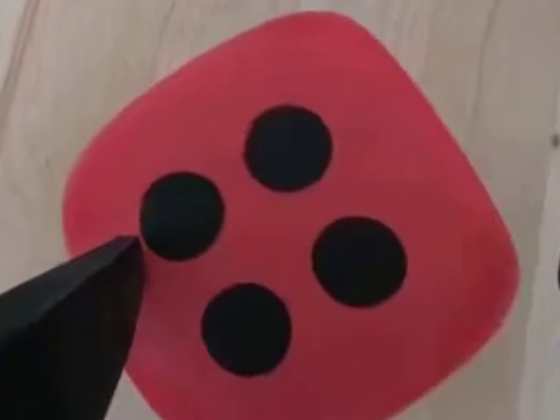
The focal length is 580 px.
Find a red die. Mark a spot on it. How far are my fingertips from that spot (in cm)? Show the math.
Where the fingertips would meet: pixel (357, 261), depth ≈ 10.9 cm
Red die: pixel (282, 171), depth ≈ 10.9 cm
Ahead = object depth - fingertip depth = 10.9 - 10.9 = 0.0 cm
Right of the fingertips ≈ -1.4 cm
Down from the fingertips ≈ -1.7 cm
Straight-line distance = sqrt(ahead^2 + right^2 + down^2) = sqrt(0.0^2 + (-1.4)^2 + (-1.7)^2) = 2.2 cm
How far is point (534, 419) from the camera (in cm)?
17.9
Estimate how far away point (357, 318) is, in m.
0.105
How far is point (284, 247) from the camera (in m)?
0.107
